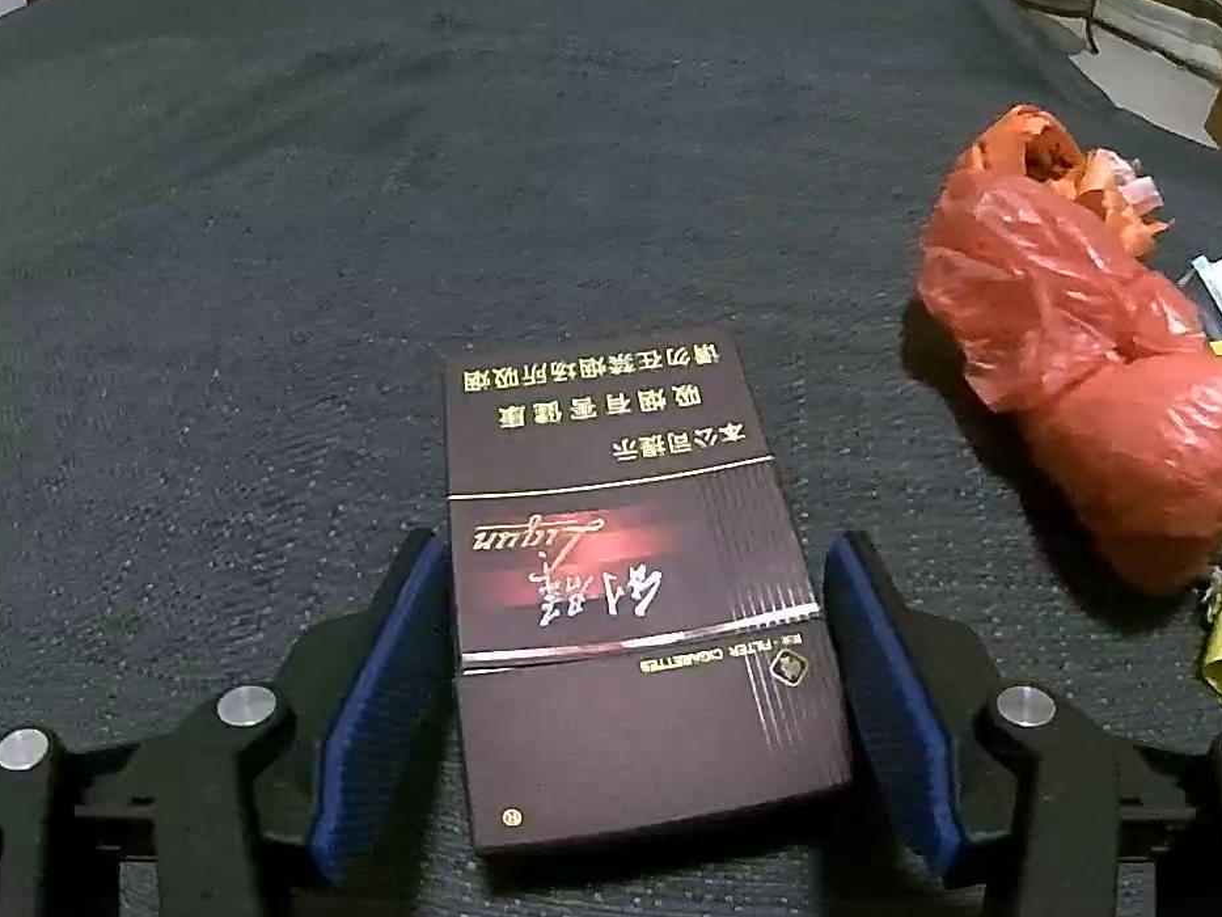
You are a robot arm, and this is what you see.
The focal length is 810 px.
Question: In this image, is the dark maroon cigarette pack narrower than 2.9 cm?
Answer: no

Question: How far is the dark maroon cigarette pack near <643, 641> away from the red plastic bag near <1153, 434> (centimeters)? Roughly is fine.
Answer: 10

